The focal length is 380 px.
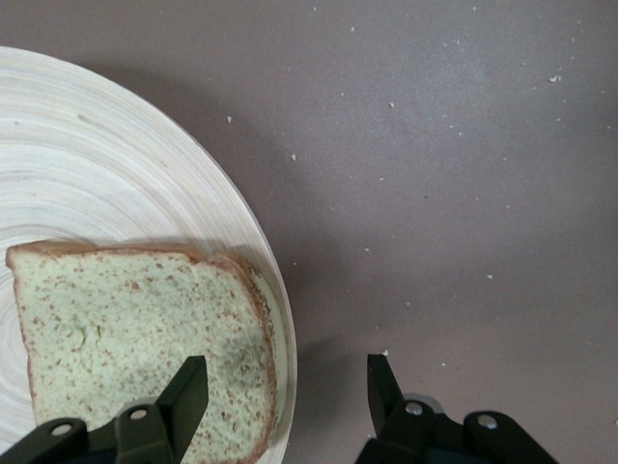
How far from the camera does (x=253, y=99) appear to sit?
197 mm

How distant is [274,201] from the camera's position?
0.202m

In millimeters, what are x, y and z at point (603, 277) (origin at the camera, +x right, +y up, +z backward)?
(155, -24, -196)

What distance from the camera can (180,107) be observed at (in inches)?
7.84

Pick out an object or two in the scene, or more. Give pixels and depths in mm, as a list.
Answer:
- bread (136, 330): 176 mm
- plate (117, 174): 178 mm

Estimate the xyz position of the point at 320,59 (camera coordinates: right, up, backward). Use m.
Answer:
(0.005, 0.090, -0.193)

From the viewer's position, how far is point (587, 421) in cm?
20.5

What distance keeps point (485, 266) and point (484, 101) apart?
0.086 meters

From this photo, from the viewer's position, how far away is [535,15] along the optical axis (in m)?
0.185

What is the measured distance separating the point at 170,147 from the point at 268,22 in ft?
0.277

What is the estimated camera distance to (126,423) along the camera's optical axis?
0.347 ft

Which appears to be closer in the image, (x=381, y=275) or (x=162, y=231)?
(x=162, y=231)

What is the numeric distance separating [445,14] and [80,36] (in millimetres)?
192

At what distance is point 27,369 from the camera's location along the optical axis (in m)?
0.184

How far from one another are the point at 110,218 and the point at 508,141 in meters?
0.205

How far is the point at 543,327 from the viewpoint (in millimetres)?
201
